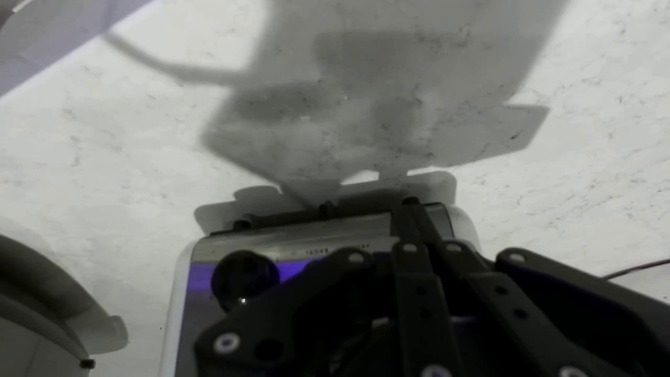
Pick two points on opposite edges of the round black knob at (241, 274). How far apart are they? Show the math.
Real span: about 2.7 cm
Edge pixels: (212, 291), (270, 259)
Span in the image = sqrt((270 - 212)^2 + (291 - 259)^2) = 66 px
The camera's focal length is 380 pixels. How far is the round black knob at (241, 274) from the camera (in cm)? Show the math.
Distance from the camera = focal length * real span / span in the image = 380 * 2.7 / 66 = 15.5 cm
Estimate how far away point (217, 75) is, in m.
0.146
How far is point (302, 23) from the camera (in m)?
0.131
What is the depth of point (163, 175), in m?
0.195
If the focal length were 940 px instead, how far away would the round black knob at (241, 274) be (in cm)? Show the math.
Distance from the camera = focal length * real span / span in the image = 940 * 2.7 / 66 = 38.5 cm
